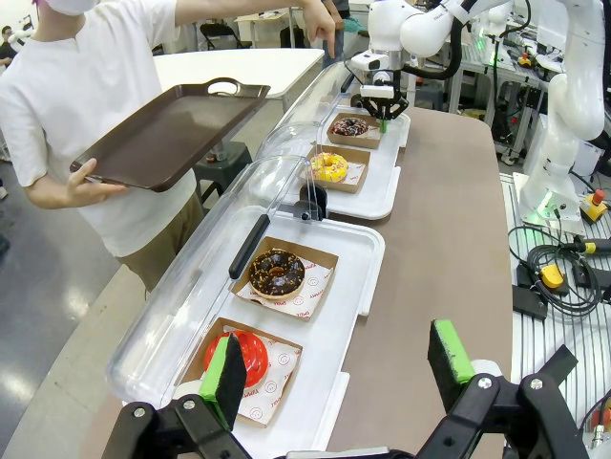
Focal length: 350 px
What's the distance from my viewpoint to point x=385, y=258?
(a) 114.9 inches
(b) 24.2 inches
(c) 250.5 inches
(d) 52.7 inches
b
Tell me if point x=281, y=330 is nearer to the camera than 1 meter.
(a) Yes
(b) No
a
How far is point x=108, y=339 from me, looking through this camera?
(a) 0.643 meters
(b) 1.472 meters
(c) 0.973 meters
b
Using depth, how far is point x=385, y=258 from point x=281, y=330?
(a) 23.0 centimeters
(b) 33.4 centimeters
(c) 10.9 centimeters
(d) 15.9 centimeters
a
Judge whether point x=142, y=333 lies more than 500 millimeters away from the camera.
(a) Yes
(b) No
b
